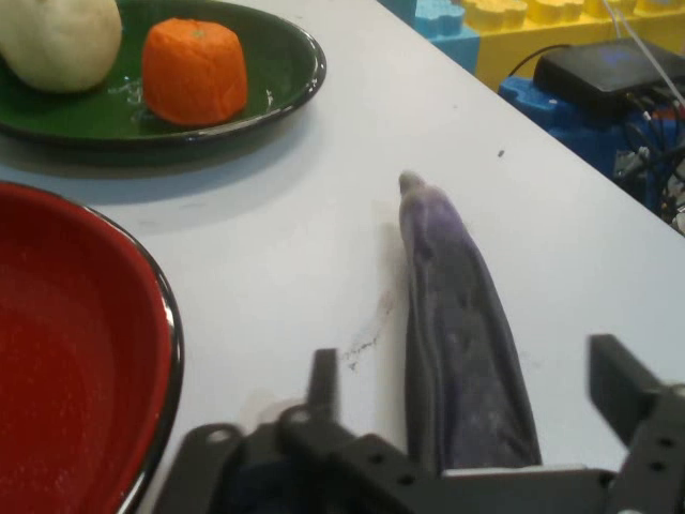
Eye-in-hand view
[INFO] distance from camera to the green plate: 17.0 inches
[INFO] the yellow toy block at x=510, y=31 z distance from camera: 50.7 inches
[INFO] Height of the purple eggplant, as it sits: 1.1 inches
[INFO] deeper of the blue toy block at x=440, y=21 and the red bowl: the blue toy block
